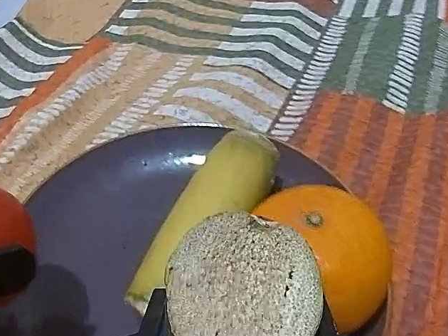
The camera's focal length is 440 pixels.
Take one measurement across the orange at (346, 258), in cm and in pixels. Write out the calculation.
Real size ≈ 6.1 cm
Edge pixels: (295, 186), (380, 305)
Apparent size = √((380 - 295)² + (305 - 186)²) = 146 px
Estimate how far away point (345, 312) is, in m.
0.16
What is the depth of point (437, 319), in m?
0.19
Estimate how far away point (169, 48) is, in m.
0.36
